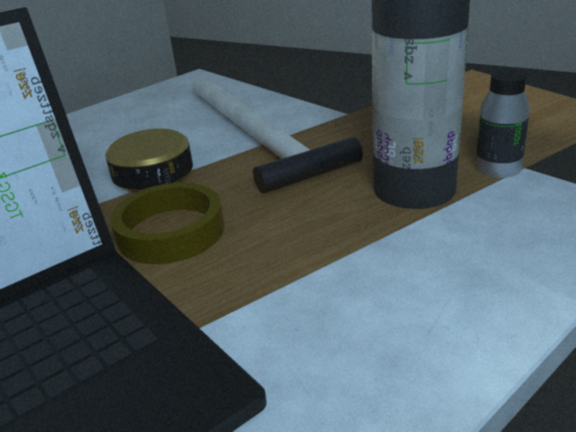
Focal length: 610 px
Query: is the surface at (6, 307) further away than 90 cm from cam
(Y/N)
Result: N
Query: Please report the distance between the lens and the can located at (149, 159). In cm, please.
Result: 58.6 cm
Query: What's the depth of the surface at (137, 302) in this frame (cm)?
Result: 43.6 cm
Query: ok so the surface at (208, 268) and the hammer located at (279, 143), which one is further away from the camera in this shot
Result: the hammer located at (279, 143)
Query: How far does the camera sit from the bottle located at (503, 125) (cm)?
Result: 54.3 cm
